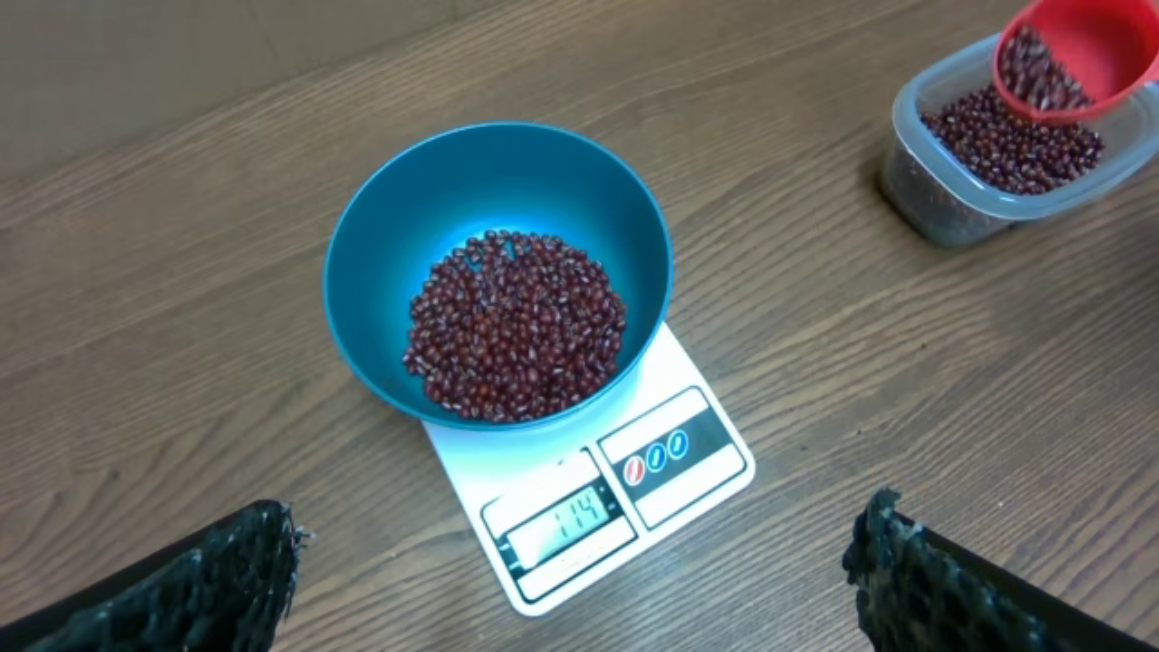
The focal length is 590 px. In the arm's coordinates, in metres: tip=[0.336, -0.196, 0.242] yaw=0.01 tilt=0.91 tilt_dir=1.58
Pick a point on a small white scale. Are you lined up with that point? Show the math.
Small white scale: pixel (623, 498)
Going straight down, the gripper lands at: (575, 586)
Offset right in the image ~ 0.026 m
Offset up in the image ~ 0.044 m
Image right, in the arm's axes = (cos(yaw), sin(yaw)) = (cos(0.01), sin(0.01)) = (1.000, 0.010)
Image up, in the arm's axes = (-sin(yaw), cos(yaw)) = (-0.010, 1.000)
Move = offset right * image right + offset up * image up = 0.026 * (1.000, 0.010) + 0.044 * (-0.010, 1.000) = (0.026, 0.044) m
New position = tip + move = (0.336, -0.196) + (0.026, 0.044) = (0.362, -0.152) m
Distance to move = sqrt(0.026**2 + 0.044**2) = 0.051 m
Lined up (within 0.02 m)? 0.051 >= 0.02, so no
